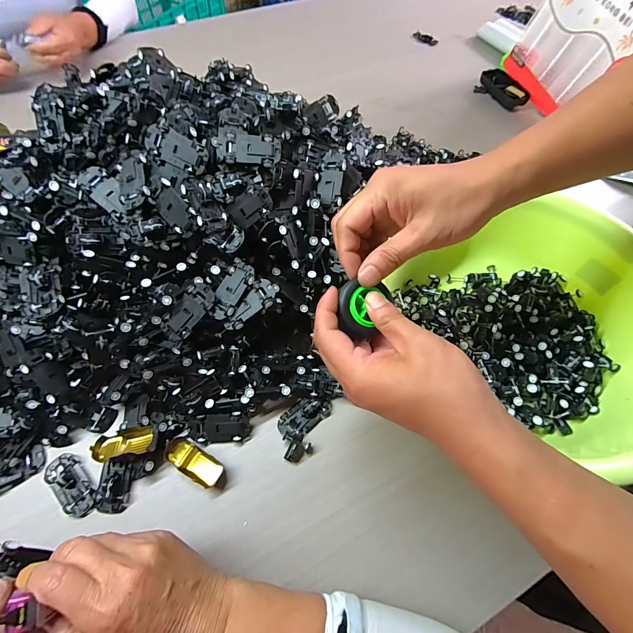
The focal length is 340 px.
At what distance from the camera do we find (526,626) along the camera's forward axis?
0.84 metres

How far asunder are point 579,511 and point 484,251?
0.36 metres

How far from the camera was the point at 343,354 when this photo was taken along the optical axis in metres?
0.23

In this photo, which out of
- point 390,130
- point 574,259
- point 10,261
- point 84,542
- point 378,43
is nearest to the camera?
point 84,542

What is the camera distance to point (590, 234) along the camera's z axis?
40.0cm

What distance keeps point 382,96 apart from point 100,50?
0.63 m

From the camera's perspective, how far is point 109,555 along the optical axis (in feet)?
0.78

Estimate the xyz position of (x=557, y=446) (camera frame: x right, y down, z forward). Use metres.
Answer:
(0.260, 0.140, 0.364)

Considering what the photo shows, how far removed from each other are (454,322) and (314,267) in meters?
0.17

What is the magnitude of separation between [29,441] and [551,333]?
0.59 meters

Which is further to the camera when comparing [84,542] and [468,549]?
[468,549]

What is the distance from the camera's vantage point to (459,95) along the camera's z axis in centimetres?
70.4

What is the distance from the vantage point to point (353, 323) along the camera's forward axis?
26.8 centimetres

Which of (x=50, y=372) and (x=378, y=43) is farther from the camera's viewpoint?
(x=378, y=43)

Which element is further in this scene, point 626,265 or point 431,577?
point 626,265

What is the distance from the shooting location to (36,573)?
22.5 centimetres

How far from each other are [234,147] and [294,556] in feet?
1.35

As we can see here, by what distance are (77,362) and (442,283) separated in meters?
0.46

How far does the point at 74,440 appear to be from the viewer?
1.221 ft

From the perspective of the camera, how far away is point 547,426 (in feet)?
1.22

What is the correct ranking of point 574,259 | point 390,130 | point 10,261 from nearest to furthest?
point 10,261 < point 574,259 < point 390,130

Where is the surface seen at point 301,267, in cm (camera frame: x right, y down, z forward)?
(-1.7, -5.5, 38.0)

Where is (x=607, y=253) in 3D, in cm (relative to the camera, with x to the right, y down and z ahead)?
(33.8, -7.3, 39.3)
